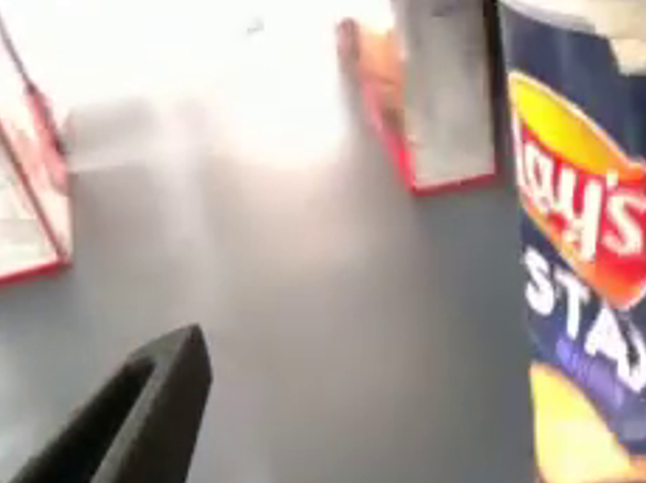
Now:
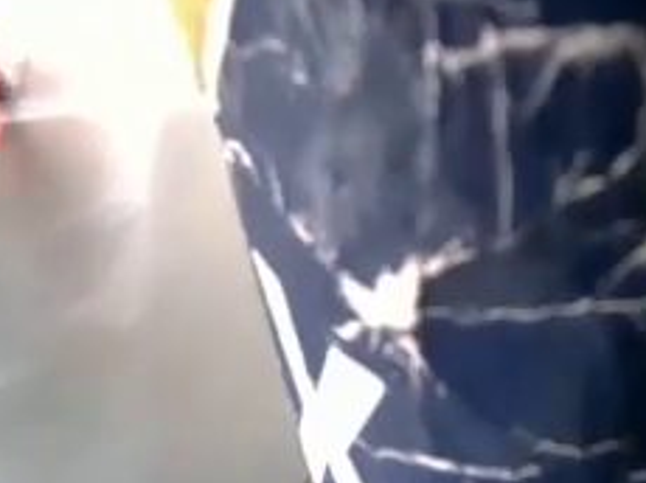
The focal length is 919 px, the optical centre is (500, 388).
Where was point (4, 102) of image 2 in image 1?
[64, 157]
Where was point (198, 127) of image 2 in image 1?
[227, 172]
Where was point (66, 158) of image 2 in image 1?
[127, 202]
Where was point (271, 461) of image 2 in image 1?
[338, 414]
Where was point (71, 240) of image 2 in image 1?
[152, 266]
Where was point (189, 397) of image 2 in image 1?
[272, 375]
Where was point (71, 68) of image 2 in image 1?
[108, 125]
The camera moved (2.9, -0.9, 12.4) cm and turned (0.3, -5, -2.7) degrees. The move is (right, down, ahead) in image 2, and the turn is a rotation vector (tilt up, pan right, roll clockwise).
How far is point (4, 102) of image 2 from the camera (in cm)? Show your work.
In image 1: (64, 157)
Lens distortion: small
Without the rotation = (64, 157) rotated by (-0.3, 5, 2.7) degrees = (170, 153)
Parallax in x = 170 - 4 = 166 px
Pixels from centre = 170 - 500 = -330 px
Depth = (focal length × move right - pixels from centre × move ahead) / parallax = (919 × 2.9 - (-330) × 12.4) / 166 = (2665.1 - (-4092)) / 166 = 6757.1 / 166 = 40.7 cm
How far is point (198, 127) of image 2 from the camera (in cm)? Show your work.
In image 1: (227, 172)
Lens distortion: small
Without the rotation = (227, 172) rotated by (-0.3, 5, 2.7) degrees = (323, 171)
Parallax in x = 323 - 198 = 125 px
Pixels from centre = 323 - 500 = -177 px
Depth = (focal length × move right - pixels from centre × move ahead) / parallax = (919 × 2.9 - (-177) × 12.4) / 125 = (2665.1 - (-2194.8)) / 125 = 4859.9 / 125 = 38.9 cm
